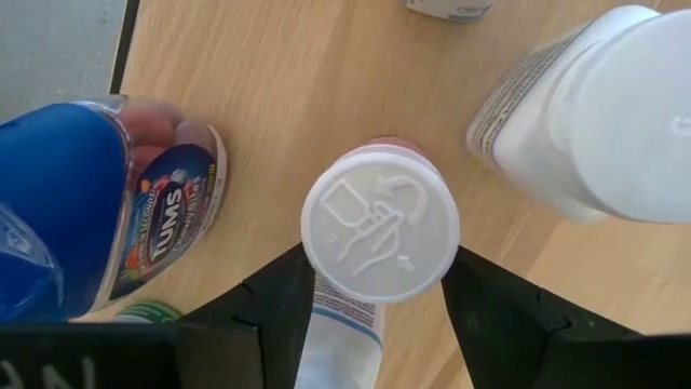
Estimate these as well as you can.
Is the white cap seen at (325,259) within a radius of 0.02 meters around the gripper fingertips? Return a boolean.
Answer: False
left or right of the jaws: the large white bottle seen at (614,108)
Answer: Right
